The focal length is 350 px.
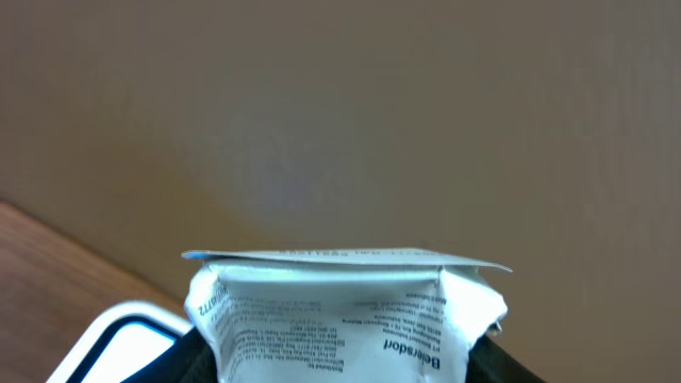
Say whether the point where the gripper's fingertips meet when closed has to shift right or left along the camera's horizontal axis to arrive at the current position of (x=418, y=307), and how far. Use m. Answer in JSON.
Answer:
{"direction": "right", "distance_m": 0.017}

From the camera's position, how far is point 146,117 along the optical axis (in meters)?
0.214

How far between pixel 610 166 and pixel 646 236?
6.1 cm

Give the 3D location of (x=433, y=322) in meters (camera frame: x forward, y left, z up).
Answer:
(0.070, -0.020, -0.027)

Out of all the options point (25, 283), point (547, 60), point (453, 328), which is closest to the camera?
point (453, 328)

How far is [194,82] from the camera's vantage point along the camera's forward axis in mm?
197

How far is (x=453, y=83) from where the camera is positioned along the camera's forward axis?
17.8 cm

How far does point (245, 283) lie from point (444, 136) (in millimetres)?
155

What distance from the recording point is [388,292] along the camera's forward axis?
0.071 m

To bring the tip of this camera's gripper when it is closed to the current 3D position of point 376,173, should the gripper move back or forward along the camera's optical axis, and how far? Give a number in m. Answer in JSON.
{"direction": "forward", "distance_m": 0.119}

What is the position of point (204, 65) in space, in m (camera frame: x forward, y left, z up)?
(0.191, 0.074, 0.069)

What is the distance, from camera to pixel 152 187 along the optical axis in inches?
9.60

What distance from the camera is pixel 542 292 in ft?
0.817

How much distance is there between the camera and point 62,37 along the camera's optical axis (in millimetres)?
193

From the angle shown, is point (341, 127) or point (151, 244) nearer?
point (341, 127)

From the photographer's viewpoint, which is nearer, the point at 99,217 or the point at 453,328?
the point at 453,328

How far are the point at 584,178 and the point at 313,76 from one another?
16.4 centimetres

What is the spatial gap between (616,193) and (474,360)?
0.193 metres

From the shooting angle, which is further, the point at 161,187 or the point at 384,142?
the point at 161,187

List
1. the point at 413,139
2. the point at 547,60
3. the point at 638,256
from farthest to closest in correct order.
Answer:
the point at 638,256 → the point at 413,139 → the point at 547,60

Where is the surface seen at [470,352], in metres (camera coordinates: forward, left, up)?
(0.066, -0.026, -0.031)

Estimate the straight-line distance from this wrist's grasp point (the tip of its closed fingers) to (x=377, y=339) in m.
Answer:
0.023

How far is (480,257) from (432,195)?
63mm

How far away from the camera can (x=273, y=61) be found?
185mm

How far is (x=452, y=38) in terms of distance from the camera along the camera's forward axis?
0.545ft

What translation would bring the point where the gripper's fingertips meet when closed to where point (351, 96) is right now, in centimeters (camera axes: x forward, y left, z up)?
(9.4, -0.8, 8.6)

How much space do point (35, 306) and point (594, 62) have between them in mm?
377
